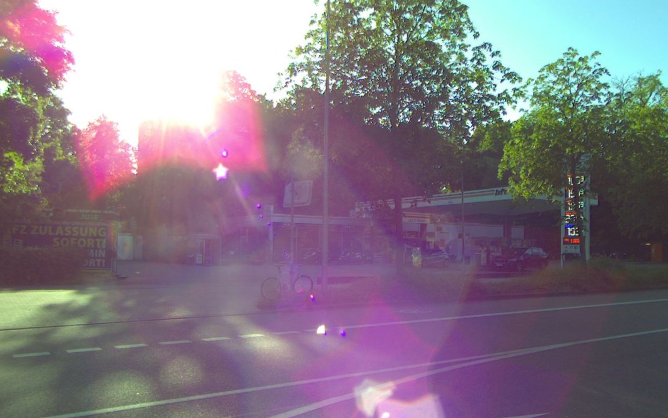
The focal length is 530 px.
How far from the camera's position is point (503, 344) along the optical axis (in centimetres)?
806

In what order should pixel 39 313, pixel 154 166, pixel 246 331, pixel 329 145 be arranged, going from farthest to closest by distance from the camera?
pixel 154 166, pixel 329 145, pixel 39 313, pixel 246 331

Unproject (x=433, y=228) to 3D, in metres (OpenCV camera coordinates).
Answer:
(10.37, 2.07, 57.30)

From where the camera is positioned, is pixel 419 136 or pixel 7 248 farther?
pixel 7 248

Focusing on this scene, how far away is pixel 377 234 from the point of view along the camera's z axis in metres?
63.7

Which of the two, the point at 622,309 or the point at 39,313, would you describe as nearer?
the point at 39,313

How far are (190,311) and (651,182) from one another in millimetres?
26712

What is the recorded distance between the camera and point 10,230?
24.2m

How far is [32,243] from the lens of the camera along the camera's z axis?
820 inches

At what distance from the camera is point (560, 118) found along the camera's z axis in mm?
21378

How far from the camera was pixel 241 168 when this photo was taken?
58.4 metres

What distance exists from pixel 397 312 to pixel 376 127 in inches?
214

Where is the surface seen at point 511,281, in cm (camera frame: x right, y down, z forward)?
(672, 268, 2092)

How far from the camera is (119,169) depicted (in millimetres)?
58239

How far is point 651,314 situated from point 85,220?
23.4 metres

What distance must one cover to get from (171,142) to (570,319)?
49.7 metres

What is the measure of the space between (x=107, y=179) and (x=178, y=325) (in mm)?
46347

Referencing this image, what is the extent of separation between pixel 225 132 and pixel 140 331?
5574 cm

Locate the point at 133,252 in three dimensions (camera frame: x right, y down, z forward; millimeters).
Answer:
(-19902, 4139, 50369)

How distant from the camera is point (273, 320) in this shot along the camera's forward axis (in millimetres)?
10219

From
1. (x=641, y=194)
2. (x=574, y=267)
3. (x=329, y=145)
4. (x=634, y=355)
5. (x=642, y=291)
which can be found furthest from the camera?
(x=641, y=194)

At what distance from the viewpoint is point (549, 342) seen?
27.4 feet

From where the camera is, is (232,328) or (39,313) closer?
(232,328)
